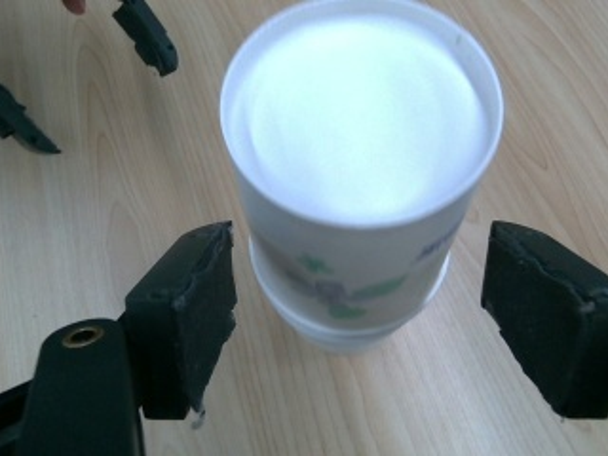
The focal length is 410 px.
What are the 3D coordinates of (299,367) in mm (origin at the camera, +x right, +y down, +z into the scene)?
(-2, 82, 243)

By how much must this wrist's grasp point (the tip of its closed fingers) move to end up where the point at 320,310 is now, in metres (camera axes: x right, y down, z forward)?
(-0.010, 0.019, 0.017)

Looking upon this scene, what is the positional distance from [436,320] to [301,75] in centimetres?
19.0

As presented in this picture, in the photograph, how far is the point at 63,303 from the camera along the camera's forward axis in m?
0.269

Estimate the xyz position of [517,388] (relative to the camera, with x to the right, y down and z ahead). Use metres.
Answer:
(0.123, 0.092, 0.229)

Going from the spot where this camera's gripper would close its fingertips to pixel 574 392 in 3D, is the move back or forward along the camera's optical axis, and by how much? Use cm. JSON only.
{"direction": "back", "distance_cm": 4.3}

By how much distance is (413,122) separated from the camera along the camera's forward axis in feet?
0.322

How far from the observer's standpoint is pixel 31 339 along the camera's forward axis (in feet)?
0.861

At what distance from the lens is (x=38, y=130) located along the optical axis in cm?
19.8

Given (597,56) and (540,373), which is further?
(597,56)

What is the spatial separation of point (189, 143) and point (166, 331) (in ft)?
0.826

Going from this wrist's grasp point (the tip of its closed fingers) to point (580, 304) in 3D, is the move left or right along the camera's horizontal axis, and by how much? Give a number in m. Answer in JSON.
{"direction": "right", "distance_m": 0.030}

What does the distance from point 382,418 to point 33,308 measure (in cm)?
22.6

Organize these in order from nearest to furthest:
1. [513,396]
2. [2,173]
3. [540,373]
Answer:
[540,373]
[513,396]
[2,173]

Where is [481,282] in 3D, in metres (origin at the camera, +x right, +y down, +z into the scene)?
(0.111, 0.034, 0.252)

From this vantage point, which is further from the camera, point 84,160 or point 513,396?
point 84,160

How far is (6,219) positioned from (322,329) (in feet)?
0.847

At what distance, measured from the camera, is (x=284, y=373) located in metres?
0.243

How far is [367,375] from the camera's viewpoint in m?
0.239

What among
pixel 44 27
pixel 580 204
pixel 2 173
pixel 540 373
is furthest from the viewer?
pixel 44 27

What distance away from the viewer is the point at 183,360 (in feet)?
0.232

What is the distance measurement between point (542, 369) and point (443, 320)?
17.8 centimetres

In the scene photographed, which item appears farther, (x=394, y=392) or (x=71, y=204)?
(x=71, y=204)

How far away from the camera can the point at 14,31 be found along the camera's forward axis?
1.141ft

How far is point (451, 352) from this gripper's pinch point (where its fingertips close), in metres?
0.161

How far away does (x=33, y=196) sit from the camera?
29.6 centimetres
